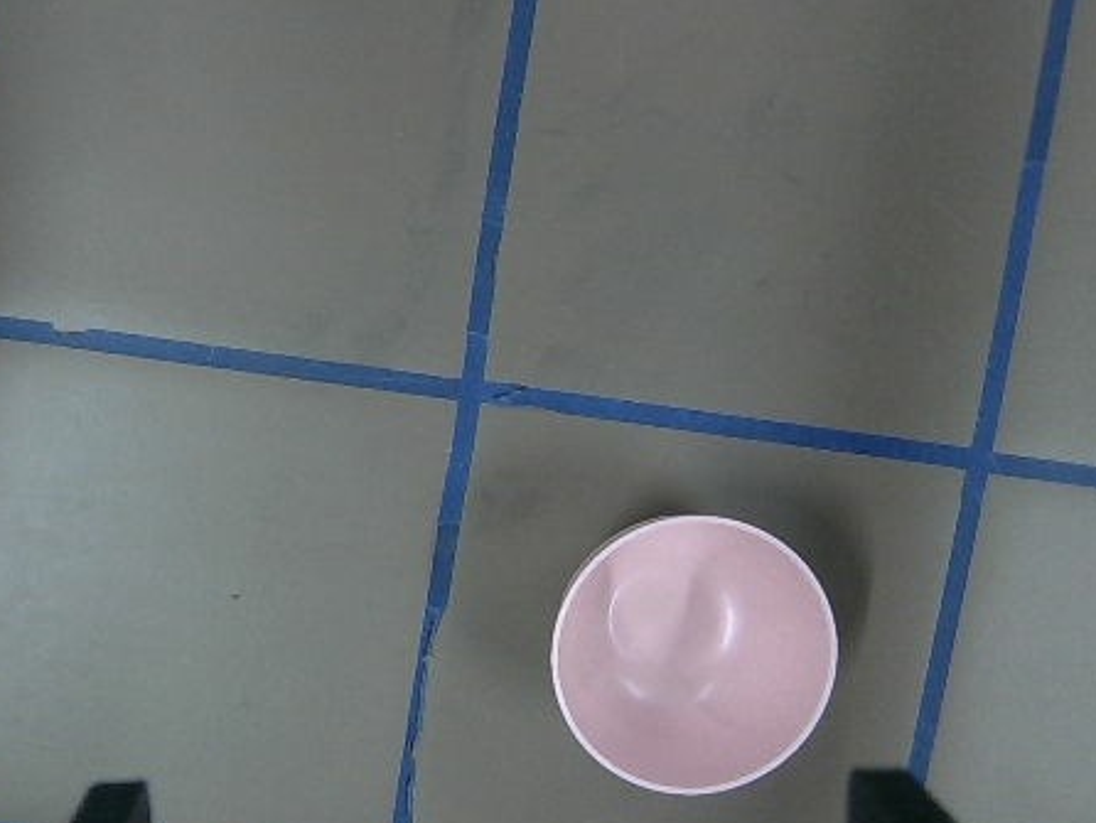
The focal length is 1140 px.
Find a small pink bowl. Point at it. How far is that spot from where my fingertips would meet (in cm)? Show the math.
Where the fingertips would meet: pixel (493, 802), depth ≈ 16.0 cm
Small pink bowl: pixel (694, 647), depth ≈ 52.8 cm
Ahead = object depth - fingertip depth = 52.8 - 16.0 = 36.8 cm
Right of the fingertips ≈ 12.1 cm
Down from the fingertips ≈ 6.1 cm
Distance = √(ahead² + right² + down²) = √(36.8² + 12.1² + 6.1²) = 39.2 cm
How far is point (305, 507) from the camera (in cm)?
52.3
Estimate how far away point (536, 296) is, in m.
0.51
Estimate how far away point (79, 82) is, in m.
0.50
